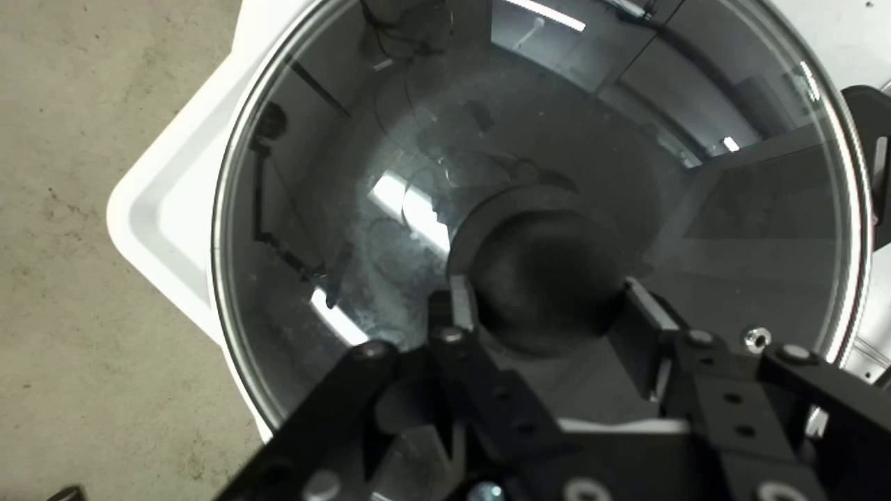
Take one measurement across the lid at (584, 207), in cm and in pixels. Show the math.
True size: about 25.0 cm
Opposite edges: (214, 216), (861, 202)
Size in pixels = sqrt((861 - 214)^2 + (216 - 202)^2) = 647 px
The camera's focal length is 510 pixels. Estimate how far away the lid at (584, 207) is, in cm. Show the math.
Depth = focal length * true size / size in pixels = 510 * 25.0 / 647 = 19.7 cm
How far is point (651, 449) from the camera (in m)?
0.092
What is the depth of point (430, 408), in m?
0.118
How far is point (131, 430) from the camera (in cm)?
112.2
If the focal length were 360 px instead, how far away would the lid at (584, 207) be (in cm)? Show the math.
Depth = focal length * true size / size in pixels = 360 * 25.0 / 647 = 13.9 cm
